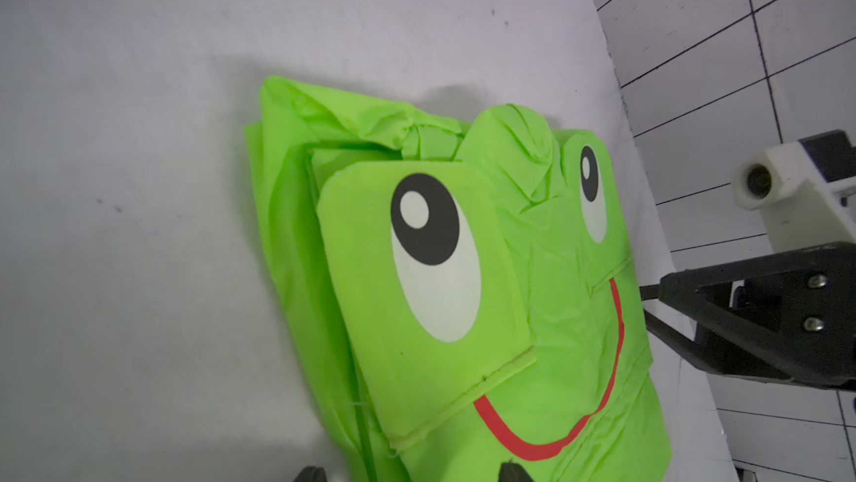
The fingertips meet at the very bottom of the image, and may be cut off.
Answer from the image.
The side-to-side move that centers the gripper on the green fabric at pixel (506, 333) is 4 centimeters right.
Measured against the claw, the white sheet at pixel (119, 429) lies left.
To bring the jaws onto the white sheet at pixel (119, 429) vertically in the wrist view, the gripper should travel 3 centimeters up.
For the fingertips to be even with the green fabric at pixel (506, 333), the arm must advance 5 centimeters.
